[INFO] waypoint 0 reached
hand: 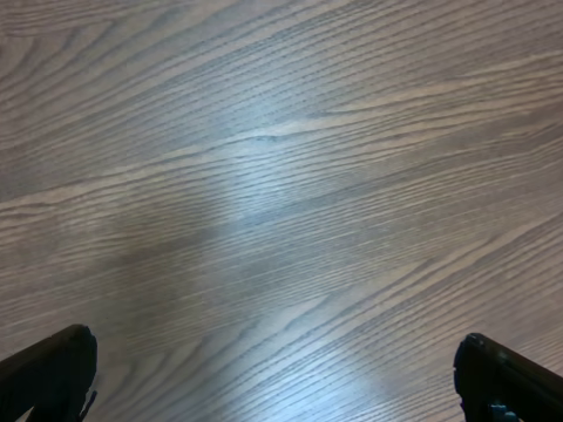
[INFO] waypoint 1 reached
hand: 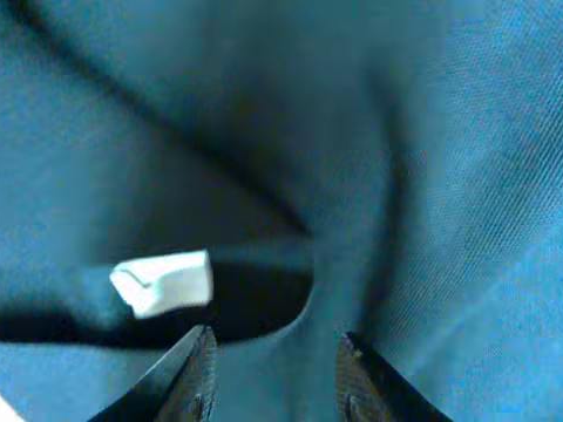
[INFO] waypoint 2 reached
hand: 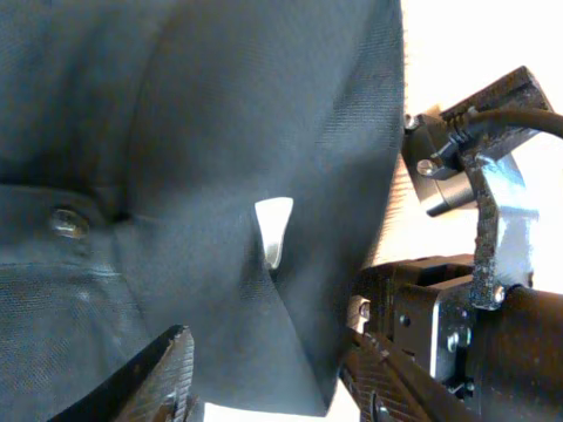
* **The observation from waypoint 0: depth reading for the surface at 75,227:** 31.7 cm
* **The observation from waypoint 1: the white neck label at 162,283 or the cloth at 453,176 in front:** The cloth
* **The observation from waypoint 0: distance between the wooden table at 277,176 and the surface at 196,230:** 8.6 cm
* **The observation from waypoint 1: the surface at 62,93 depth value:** 10.9 cm
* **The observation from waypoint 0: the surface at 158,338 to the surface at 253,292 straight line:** 9.1 cm
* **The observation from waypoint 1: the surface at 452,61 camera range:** 9.7 cm
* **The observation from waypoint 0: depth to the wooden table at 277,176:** 34.5 cm
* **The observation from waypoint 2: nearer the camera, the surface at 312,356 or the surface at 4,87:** The surface at 4,87
